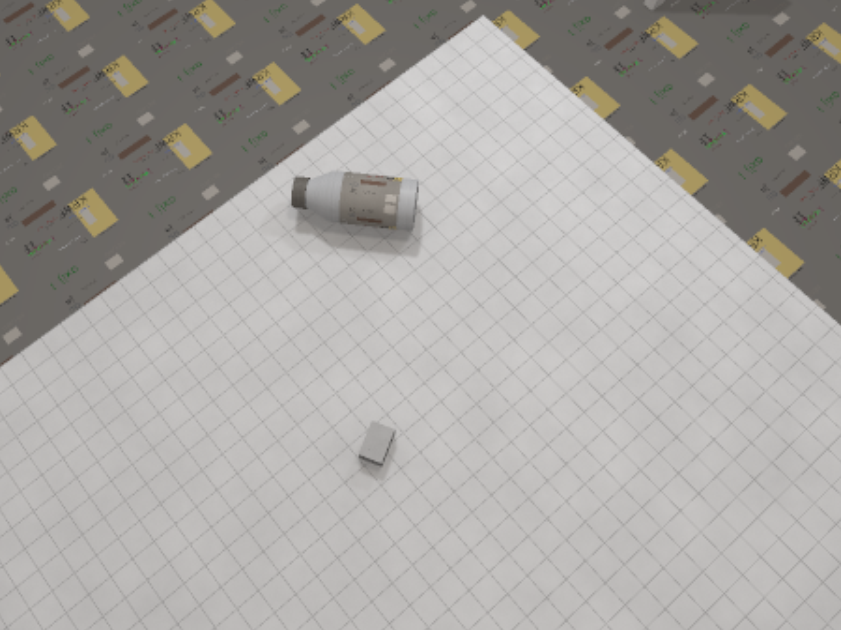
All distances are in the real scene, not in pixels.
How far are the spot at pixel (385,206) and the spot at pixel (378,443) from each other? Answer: 21.6 centimeters
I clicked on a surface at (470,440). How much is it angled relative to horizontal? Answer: 0 degrees
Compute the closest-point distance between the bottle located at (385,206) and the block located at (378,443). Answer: 18.4 centimeters
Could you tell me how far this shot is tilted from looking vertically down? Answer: 21 degrees
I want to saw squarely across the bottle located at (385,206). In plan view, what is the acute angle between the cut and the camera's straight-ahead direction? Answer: 7 degrees
